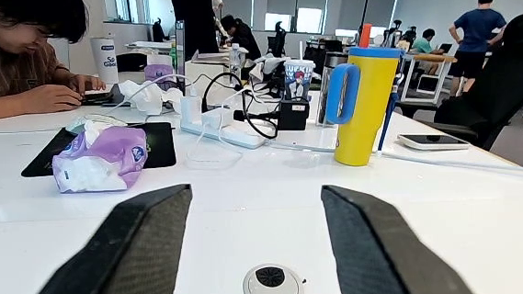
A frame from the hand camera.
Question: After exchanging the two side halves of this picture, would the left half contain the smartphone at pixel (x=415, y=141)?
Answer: yes

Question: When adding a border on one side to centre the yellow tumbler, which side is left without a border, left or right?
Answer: left

